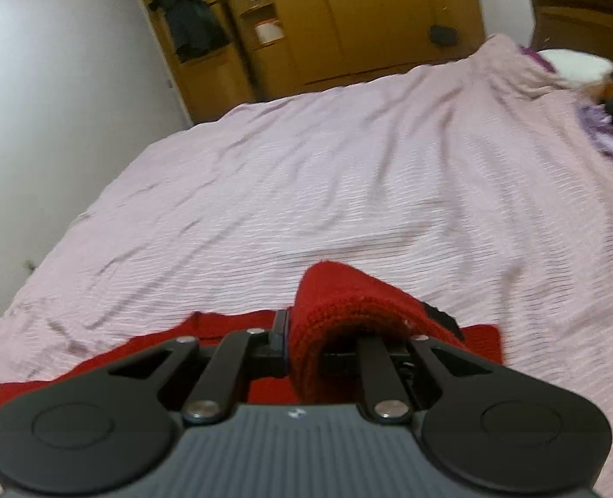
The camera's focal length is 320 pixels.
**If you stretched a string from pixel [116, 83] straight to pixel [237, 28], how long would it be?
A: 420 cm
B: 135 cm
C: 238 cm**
B

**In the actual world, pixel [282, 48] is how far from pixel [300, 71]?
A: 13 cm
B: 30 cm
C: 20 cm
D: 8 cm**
B

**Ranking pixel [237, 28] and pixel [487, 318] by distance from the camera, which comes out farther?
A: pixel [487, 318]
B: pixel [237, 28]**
B

